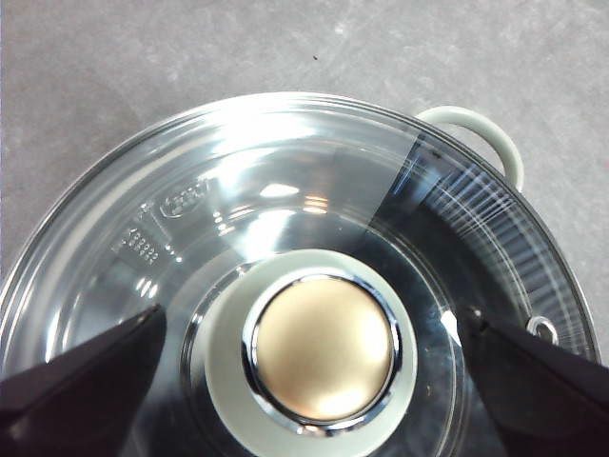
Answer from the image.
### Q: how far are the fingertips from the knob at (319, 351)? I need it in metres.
about 0.013 m

